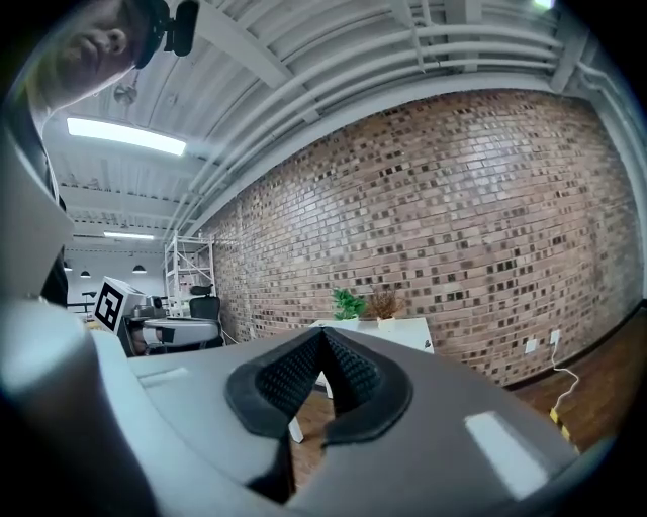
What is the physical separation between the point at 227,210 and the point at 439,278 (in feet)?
8.47

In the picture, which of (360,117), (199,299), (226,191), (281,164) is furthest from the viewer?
(226,191)

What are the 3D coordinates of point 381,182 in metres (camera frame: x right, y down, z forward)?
(0.399, -0.513, 0.976)

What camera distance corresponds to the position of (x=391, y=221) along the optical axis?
0.95m

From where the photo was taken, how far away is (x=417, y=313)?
85.4cm

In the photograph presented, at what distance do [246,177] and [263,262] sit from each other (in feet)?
3.97

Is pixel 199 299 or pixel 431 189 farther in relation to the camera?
pixel 199 299

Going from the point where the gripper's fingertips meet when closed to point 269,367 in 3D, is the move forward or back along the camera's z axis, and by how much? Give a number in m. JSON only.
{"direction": "back", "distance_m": 0.053}

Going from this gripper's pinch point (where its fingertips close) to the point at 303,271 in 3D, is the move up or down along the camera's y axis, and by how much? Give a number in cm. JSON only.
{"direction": "down", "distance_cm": 8.3}

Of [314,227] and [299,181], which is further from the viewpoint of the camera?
[299,181]

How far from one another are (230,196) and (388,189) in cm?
212.9

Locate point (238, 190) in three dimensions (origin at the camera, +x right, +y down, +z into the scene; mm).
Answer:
(-1207, -906, 1867)

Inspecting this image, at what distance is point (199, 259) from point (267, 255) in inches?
89.92

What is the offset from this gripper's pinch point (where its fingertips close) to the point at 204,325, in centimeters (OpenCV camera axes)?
(-15.1, 4.0, 5.3)

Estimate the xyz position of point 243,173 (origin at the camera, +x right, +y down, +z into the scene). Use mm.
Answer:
(-1137, -1146, 1830)

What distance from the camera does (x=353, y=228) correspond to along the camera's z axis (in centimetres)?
108.0

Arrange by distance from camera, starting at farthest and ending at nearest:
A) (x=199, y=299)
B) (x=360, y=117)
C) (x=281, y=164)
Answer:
(x=199, y=299), (x=281, y=164), (x=360, y=117)

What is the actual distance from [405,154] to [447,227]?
576mm

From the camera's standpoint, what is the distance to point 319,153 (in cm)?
123.2

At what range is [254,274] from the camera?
1630 mm

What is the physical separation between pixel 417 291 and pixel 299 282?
0.91m

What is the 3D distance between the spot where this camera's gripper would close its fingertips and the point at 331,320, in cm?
114.4

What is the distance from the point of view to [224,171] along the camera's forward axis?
162.6 cm

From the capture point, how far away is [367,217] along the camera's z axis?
102.8cm

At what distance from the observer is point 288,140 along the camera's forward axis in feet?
4.65

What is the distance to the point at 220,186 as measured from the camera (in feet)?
6.64

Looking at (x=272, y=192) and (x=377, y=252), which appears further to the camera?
(x=272, y=192)
